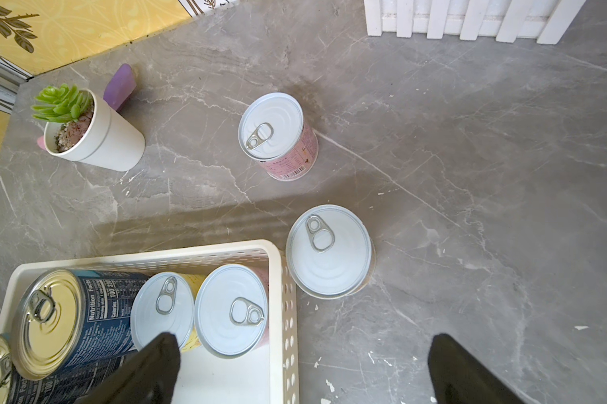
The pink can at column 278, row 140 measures 2.8 in across.
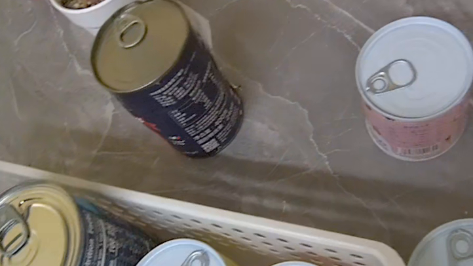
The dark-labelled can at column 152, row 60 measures 2.7 in across.
